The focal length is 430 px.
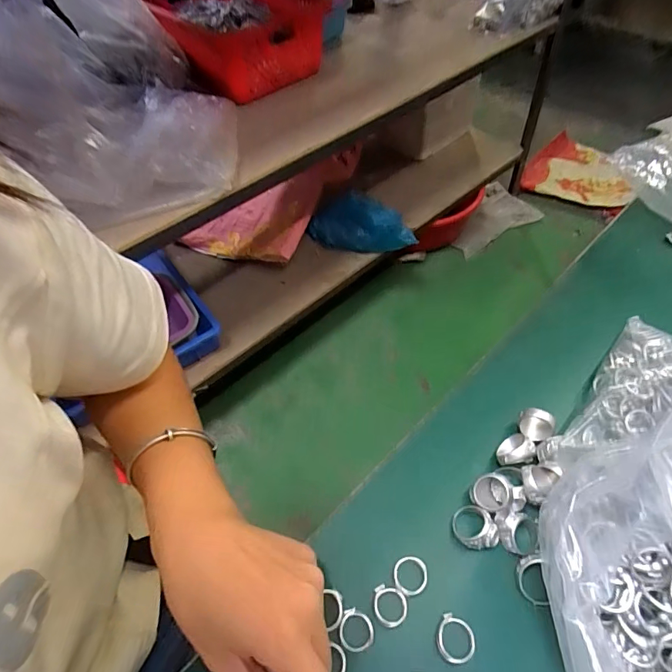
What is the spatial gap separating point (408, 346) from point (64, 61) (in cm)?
98.2

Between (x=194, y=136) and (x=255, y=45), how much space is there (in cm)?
24.5

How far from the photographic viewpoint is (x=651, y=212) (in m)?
0.451

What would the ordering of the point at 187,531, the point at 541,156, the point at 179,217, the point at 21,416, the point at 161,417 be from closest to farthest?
the point at 21,416 < the point at 187,531 < the point at 161,417 < the point at 179,217 < the point at 541,156

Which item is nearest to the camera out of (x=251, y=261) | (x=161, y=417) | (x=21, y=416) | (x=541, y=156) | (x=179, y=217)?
(x=21, y=416)

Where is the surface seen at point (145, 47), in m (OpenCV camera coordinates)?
(-0.393, -0.597, 0.918)

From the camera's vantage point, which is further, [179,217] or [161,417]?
[179,217]

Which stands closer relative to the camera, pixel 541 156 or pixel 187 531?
pixel 187 531

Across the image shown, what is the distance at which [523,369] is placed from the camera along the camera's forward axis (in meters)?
0.361

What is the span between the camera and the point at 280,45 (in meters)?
0.901

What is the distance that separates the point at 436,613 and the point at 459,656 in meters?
0.024

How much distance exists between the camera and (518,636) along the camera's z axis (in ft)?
0.815

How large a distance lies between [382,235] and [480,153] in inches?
16.93

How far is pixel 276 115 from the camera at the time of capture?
914 millimetres

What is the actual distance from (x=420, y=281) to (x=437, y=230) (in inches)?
6.82

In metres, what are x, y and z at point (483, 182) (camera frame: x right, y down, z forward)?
(0.437, -0.454, 1.284)

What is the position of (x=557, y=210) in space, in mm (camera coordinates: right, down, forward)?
(730, -413, 1425)

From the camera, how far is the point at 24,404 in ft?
0.623

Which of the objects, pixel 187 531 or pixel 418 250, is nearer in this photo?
pixel 187 531

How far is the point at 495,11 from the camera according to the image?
0.983 metres

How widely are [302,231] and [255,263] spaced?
0.159 meters

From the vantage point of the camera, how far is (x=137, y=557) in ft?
1.209

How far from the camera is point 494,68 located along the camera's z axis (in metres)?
1.006
